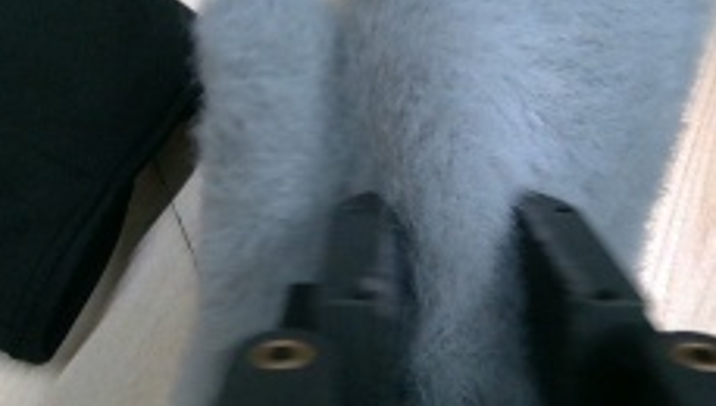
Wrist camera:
Distance between the spot at pixel [7, 48] and the spot at pixel [179, 67] please
Give it in mm.
about 38 millimeters

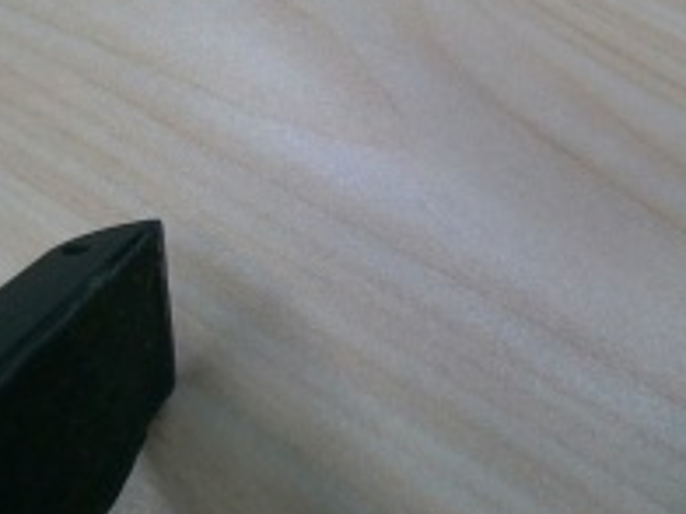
Distance between the spot at pixel [260, 382] and the spot at pixel [166, 162] please
Give it in mm.
about 38 millimeters

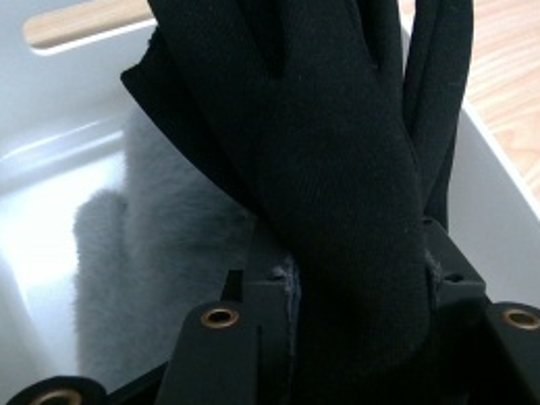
Distance between the spot at pixel [34, 117] and the spot at pixel [212, 356] please
Give it in mm.
about 209 millimeters

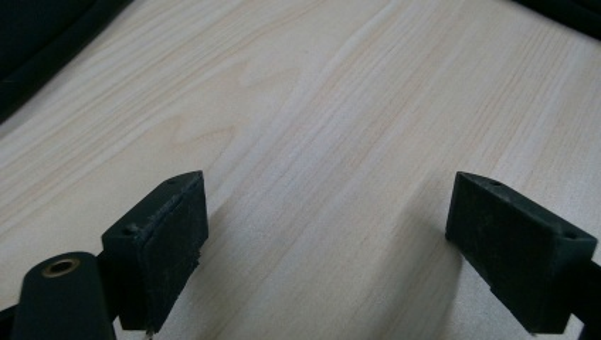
Distance between the spot at pixel [95, 225] and the spot at pixel [155, 50] please
Give it in mm.
about 85 millimeters

